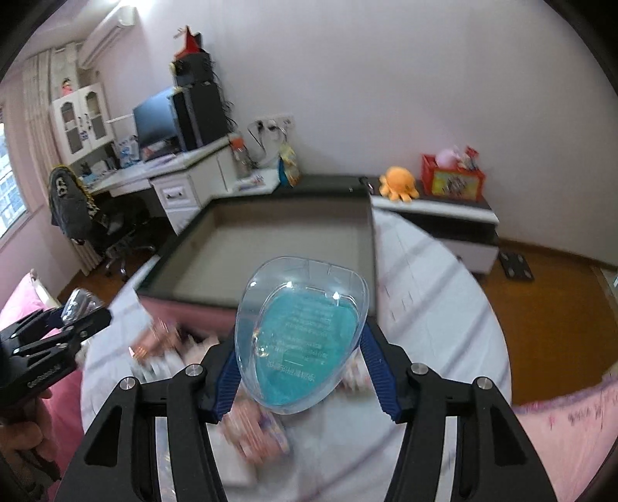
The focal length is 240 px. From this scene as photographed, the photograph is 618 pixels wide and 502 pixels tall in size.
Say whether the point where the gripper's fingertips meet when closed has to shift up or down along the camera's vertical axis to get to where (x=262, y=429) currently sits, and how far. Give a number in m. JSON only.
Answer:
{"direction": "down", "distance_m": 0.085}

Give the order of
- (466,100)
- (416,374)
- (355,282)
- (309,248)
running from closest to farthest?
(416,374)
(355,282)
(309,248)
(466,100)

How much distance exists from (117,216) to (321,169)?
5.056ft

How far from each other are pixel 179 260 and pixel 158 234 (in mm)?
2003

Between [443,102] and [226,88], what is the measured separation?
4.139 feet

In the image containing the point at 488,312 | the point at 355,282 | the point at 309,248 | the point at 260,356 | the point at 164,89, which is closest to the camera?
the point at 260,356

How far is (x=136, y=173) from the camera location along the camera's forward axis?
43.73 inches

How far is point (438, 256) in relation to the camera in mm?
293

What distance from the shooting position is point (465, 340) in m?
0.197

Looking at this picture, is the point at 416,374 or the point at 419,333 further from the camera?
the point at 419,333

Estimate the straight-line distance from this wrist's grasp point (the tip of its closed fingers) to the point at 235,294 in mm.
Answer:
184

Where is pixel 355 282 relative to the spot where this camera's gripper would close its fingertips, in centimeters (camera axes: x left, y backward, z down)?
(-2.8, -0.5, -2.6)

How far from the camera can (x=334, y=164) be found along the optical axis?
1.315 metres

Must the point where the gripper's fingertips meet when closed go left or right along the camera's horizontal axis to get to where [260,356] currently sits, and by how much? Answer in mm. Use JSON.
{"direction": "left", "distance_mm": 22}

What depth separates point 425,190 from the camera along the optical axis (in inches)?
42.76

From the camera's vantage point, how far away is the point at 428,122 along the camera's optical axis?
0.981m

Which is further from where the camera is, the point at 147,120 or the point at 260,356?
the point at 147,120

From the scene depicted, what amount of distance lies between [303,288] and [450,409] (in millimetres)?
96

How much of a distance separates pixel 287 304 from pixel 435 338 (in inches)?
6.85

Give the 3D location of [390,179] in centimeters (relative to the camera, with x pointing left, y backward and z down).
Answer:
(-40.1, -101.3, -39.9)

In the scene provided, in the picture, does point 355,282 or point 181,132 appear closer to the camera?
point 355,282

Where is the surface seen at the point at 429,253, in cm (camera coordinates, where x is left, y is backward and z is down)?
(-17.4, -30.1, -1.6)

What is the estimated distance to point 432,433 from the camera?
43mm

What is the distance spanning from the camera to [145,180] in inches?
41.82

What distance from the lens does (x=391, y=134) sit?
1.100m

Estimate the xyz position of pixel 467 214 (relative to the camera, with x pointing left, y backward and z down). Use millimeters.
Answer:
(-758, -904, -236)

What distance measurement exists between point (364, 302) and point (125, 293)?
39.0cm
